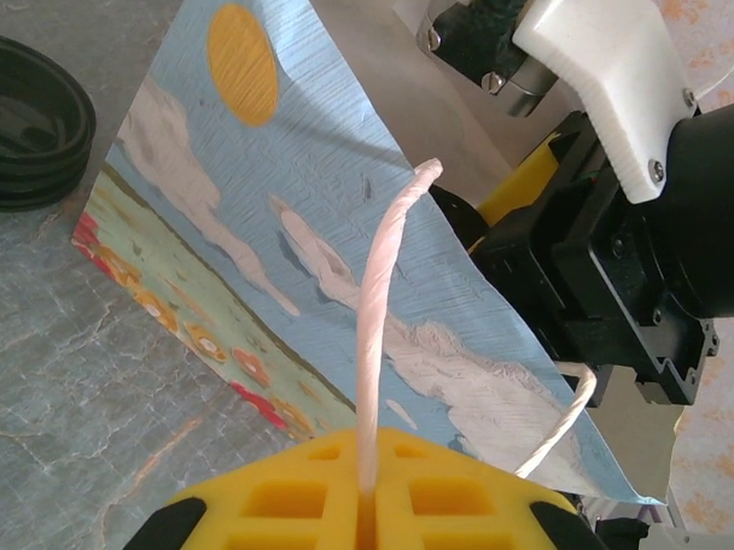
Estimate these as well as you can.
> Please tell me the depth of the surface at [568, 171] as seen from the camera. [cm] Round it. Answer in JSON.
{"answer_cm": 14}
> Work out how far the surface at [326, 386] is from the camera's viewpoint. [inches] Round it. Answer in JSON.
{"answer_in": 9}
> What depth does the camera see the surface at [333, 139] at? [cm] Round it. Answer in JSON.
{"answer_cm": 12}
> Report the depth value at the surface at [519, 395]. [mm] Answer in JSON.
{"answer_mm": 154}
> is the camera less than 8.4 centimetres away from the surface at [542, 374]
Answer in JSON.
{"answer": false}
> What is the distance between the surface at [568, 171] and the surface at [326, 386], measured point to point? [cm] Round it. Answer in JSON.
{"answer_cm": 16}
